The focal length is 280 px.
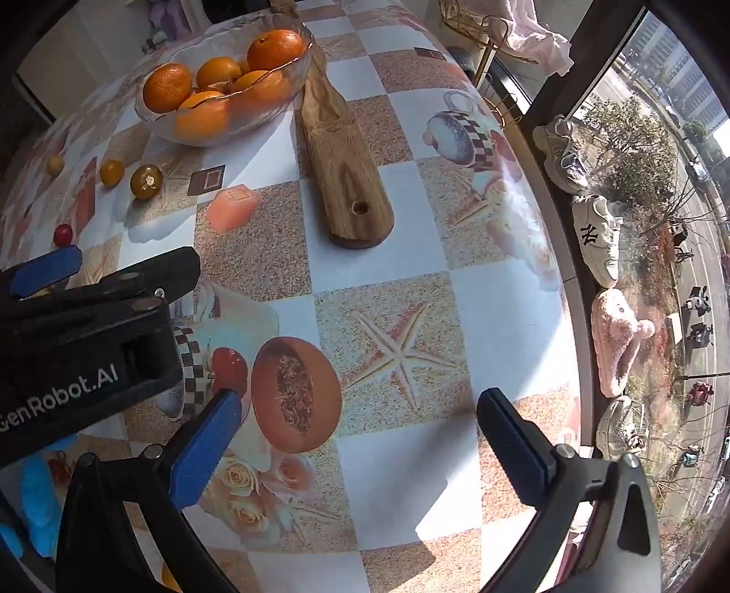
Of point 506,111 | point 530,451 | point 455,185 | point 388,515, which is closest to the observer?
point 530,451

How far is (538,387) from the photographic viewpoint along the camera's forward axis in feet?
0.369

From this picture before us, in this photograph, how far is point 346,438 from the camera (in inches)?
4.54

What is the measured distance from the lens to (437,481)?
0.359 ft

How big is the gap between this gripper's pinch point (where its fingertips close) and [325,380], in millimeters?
19

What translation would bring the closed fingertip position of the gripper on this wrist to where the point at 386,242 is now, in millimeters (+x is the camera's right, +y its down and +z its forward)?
(12, -69, 1)

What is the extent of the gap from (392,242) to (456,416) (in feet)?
0.280

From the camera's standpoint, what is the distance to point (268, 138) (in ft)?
0.479

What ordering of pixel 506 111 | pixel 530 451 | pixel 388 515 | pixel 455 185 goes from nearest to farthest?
pixel 530 451
pixel 388 515
pixel 455 185
pixel 506 111

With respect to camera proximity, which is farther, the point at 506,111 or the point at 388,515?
the point at 506,111

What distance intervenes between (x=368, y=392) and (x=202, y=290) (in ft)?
0.314

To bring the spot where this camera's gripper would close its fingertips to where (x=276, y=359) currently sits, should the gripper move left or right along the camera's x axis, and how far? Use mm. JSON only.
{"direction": "left", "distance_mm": 38}

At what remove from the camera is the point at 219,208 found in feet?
0.446

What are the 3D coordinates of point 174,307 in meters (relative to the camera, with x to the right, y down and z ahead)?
(-0.097, -0.002, 0.125)

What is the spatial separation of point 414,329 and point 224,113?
160 mm

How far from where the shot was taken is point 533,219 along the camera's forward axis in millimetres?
128

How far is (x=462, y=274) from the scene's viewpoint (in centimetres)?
12.4

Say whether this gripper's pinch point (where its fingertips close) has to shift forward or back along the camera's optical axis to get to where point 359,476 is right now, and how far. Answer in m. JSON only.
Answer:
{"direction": "back", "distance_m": 0.018}

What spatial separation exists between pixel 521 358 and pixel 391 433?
0.070 m

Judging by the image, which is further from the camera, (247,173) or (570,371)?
(247,173)

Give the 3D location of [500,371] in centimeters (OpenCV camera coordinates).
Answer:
(6.5, 2.8, 11.5)

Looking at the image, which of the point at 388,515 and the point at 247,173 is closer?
the point at 388,515

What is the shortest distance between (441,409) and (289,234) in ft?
0.360

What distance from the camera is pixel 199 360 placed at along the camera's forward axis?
12.1cm

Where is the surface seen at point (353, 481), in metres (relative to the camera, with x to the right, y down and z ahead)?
(-0.002, 0.078, 0.111)

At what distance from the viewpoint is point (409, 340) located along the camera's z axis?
0.400 feet

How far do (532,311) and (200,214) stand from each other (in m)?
0.184
